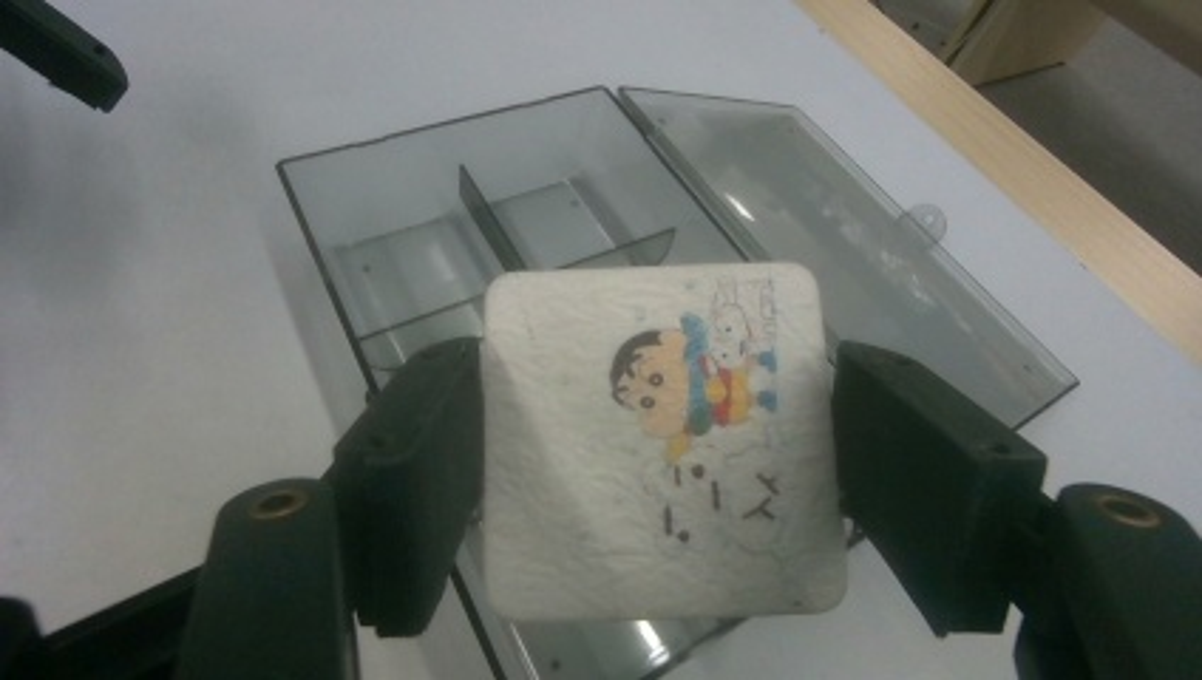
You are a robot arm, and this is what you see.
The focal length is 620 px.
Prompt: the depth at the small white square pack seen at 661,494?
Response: It's roughly 8.8 centimeters from the lens.

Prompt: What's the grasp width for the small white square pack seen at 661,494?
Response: roughly 5.0 centimeters

